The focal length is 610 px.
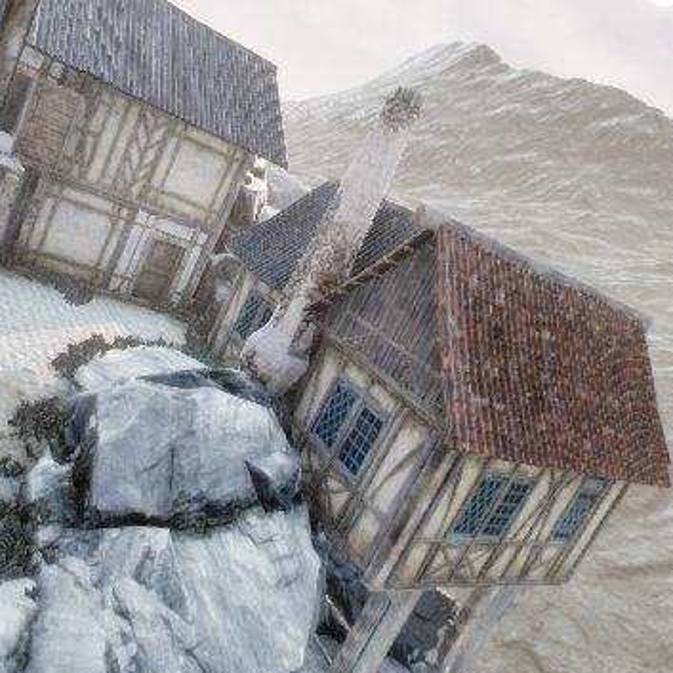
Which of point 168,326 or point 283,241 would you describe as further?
point 168,326

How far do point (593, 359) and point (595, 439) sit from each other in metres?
1.74

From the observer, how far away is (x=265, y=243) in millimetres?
16539

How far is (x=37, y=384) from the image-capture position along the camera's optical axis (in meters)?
11.3

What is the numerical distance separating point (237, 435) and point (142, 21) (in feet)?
43.5

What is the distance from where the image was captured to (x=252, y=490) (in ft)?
35.1

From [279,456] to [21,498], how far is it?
15.8ft

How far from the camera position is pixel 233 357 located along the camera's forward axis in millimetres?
16383

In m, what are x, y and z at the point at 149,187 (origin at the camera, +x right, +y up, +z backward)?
(-5.67, 4.50, -17.54)

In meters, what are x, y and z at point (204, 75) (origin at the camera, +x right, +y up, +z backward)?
(-4.13, 8.12, -18.10)

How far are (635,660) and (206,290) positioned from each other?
2376cm

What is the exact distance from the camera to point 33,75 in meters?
14.5

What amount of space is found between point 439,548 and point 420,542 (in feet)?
1.77

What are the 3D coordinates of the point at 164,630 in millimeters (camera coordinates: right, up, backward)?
(-2047, -3416, -7131)

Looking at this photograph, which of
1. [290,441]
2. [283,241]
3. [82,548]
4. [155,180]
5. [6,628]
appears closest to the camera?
[6,628]

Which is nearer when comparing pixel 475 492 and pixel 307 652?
pixel 475 492

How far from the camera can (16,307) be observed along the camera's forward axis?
46.1ft

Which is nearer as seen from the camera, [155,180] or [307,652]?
[307,652]

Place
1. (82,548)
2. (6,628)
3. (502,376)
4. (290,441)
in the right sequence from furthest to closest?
(290,441)
(502,376)
(82,548)
(6,628)

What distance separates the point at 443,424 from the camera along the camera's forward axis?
10.1 meters

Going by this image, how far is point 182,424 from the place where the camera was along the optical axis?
32.8 feet

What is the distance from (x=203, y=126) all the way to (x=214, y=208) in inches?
112

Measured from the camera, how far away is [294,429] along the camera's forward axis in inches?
511
